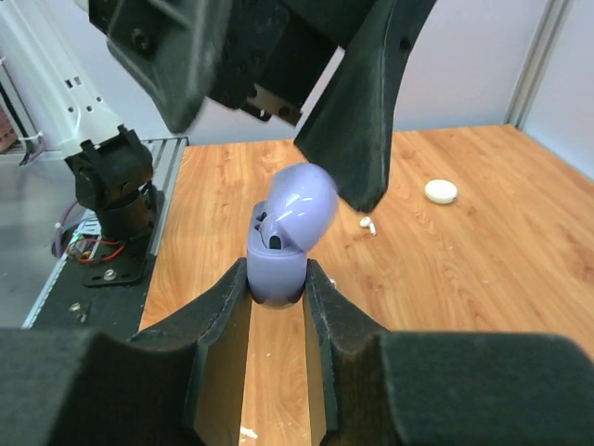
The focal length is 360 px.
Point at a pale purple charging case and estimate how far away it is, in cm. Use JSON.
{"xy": [298, 211], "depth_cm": 11.5}
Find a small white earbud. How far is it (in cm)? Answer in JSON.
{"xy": [366, 222], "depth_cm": 52.0}
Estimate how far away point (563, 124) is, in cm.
68.8
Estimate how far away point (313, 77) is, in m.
0.182
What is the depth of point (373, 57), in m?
0.146
